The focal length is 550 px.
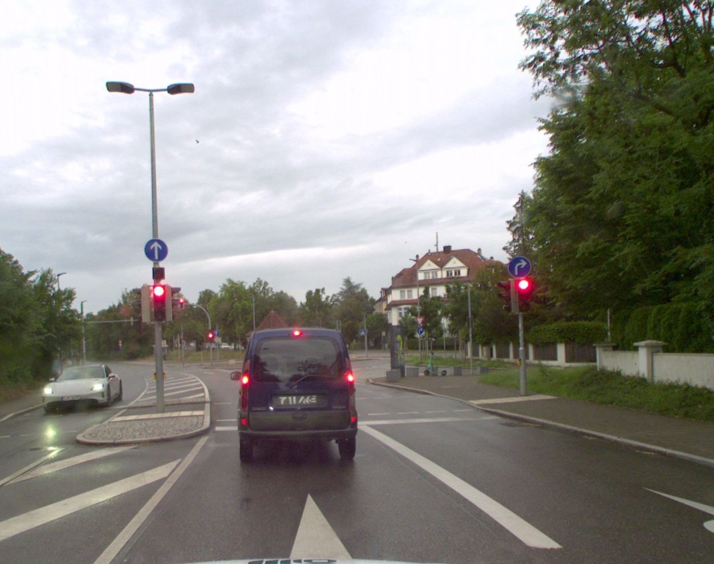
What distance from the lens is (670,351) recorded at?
507 inches

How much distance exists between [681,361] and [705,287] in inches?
132

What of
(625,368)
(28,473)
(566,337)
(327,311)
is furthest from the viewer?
(327,311)

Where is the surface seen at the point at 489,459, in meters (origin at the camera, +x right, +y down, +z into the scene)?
(1.71, 2.36, 7.47)

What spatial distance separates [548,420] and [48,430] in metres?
10.3

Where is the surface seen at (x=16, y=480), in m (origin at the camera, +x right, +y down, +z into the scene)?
(-4.42, 2.51, 6.39)

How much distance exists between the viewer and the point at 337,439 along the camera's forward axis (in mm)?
7450

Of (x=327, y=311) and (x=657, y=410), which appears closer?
(x=657, y=410)

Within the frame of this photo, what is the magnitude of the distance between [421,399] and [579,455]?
8202mm

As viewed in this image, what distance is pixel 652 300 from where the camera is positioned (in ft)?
56.5

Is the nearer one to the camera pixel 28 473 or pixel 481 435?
pixel 28 473

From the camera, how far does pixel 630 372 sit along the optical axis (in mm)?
14526

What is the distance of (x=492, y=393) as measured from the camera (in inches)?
643

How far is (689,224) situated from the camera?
1427cm

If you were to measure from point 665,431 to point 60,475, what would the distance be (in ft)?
29.2

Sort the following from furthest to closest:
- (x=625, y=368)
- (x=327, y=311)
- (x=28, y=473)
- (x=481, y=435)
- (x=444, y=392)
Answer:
(x=327, y=311)
(x=444, y=392)
(x=625, y=368)
(x=481, y=435)
(x=28, y=473)

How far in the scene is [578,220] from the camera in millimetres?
18094

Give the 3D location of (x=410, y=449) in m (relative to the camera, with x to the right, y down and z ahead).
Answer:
(0.74, 2.47, 8.19)

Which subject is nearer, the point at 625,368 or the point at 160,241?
the point at 160,241

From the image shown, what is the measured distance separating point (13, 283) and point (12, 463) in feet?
69.0

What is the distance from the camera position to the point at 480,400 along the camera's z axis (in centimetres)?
1515

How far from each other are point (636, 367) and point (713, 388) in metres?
2.68

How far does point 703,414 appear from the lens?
1036 cm
